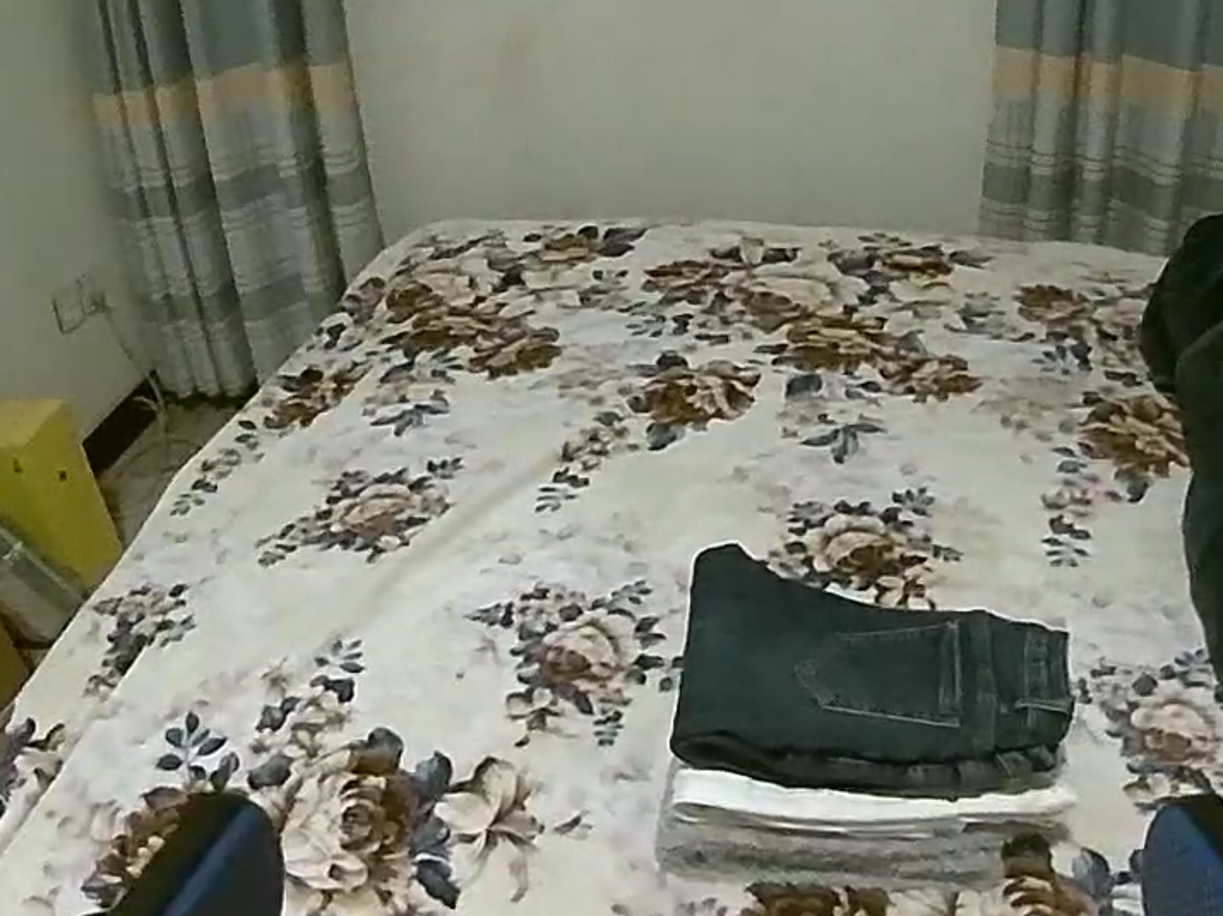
If I pad the canvas so the dark jeans at <805, 685> ends up centred, which side needs the extra padding, right or left? Answer: right
Panning which way, left or right, would carry the dark jeans at <805, 685> out of view before it ever reaches the centre? Answer: left
